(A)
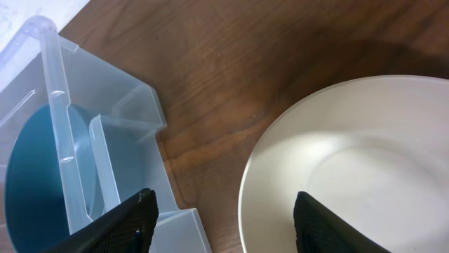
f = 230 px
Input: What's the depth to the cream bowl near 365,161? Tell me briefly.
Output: 181 mm.
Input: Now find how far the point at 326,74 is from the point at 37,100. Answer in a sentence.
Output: I get 299 mm.
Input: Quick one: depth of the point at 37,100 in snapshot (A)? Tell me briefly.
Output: Roughly 246 mm.
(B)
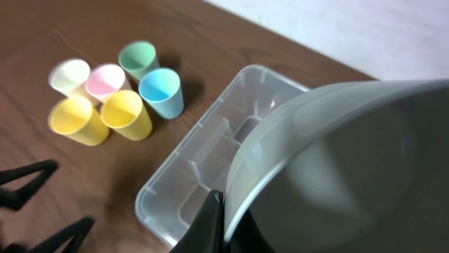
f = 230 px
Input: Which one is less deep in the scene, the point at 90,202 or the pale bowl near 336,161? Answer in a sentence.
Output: The pale bowl near 336,161 sits closer.
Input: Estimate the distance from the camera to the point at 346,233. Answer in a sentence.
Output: The camera is 138 mm from the point at 346,233.
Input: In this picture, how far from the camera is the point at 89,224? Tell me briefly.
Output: 231 mm from the camera.
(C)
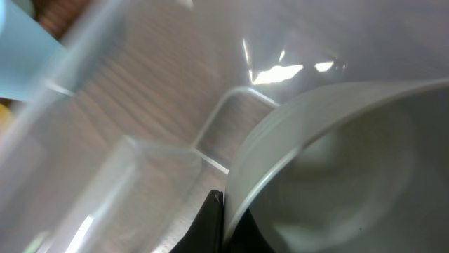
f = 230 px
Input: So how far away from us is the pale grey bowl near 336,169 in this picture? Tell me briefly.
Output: 132 mm from the camera.
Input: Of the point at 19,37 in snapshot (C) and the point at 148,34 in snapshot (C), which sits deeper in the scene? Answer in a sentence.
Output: The point at 148,34 in snapshot (C) lies farther out.
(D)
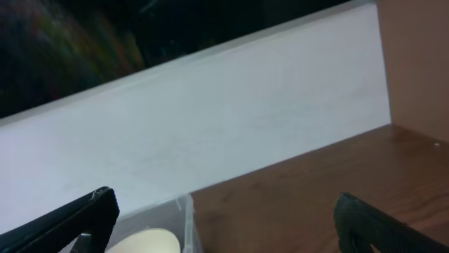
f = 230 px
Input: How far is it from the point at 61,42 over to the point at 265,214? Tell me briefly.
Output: Estimated: 648 mm.
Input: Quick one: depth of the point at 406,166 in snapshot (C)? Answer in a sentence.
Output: That's 125 mm.
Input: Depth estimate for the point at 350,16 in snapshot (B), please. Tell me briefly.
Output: Roughly 425 mm from the viewpoint.
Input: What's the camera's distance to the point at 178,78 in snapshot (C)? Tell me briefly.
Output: Roughly 209 mm.
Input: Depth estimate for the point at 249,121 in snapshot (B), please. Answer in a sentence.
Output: It's 456 mm away.
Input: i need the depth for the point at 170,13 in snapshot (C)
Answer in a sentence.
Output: It's roughly 224 mm from the lens.
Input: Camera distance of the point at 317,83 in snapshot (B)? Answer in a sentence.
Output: The camera is 493 mm from the point at 317,83 in snapshot (B).
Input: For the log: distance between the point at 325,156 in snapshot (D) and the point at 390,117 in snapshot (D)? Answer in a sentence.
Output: It's about 258 mm.
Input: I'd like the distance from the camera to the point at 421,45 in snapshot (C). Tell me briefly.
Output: Estimated at 194 mm.
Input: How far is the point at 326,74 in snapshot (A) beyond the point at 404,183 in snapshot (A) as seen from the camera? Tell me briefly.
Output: Close to 36 mm.
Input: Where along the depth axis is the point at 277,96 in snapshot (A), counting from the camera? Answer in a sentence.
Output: It's roughly 222 mm from the lens.
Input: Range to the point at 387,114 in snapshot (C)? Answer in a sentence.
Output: Its depth is about 116 mm.
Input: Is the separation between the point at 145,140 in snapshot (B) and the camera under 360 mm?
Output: no
